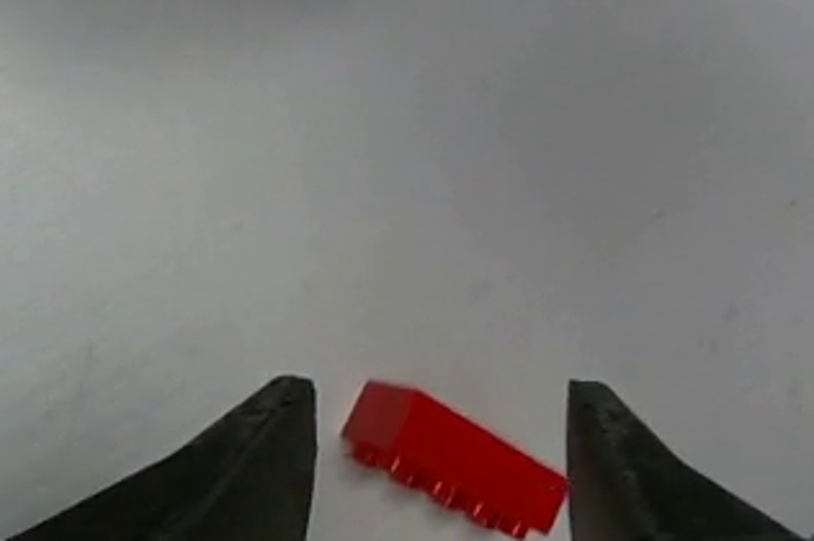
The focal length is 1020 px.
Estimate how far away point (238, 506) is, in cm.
10.6
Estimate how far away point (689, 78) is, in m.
0.38
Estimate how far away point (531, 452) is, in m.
0.34
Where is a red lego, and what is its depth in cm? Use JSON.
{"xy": [403, 434], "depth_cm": 28.3}
